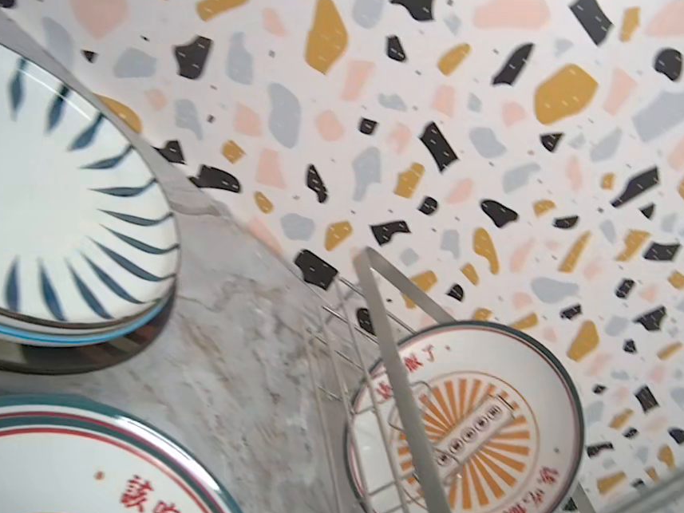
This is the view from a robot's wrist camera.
Question: The spot at pixel 203,127 is how far from the spot at pixel 567,51? Use inches.
Answer: 14.9

Question: depth from camera for the spot at pixel 86,13
Use inches.
Answer: 19.8

Question: the camera and the spot at pixel 131,404 more than 6.9 inches apart? Write 1 for yes and 0 for no.
Answer: 1

Question: From the camera's point of view, is the spot at pixel 72,315 or the spot at pixel 83,21 farther away?
Answer: spot at pixel 83,21

Question: Which has more distance from the camera: the spot at pixel 567,51 or the spot at pixel 449,328?
Answer: spot at pixel 567,51

